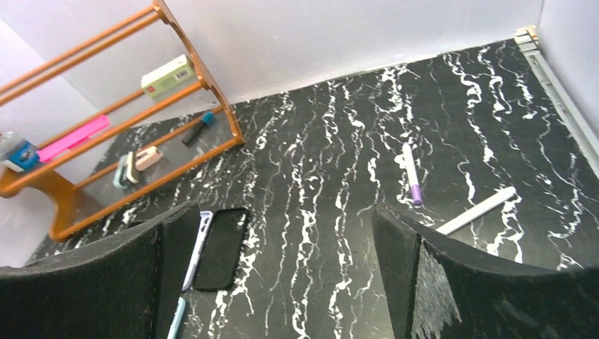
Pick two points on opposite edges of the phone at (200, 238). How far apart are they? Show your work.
True size ~ 14.6 cm
Edge pixels: (188, 287), (207, 211)
Apparent size = sqrt((207 - 188)**2 + (287 - 211)**2) = 78 px
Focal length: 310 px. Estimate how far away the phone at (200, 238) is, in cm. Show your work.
Distance from the camera = focal length * true size / apparent size = 310 * 14.6 / 78 = 58.0 cm
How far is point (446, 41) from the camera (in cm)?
66.1
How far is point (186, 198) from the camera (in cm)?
65.5
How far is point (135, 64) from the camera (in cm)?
81.2
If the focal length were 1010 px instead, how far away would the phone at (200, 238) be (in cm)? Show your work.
Distance from the camera = focal length * true size / apparent size = 1010 * 14.6 / 78 = 189.1 cm
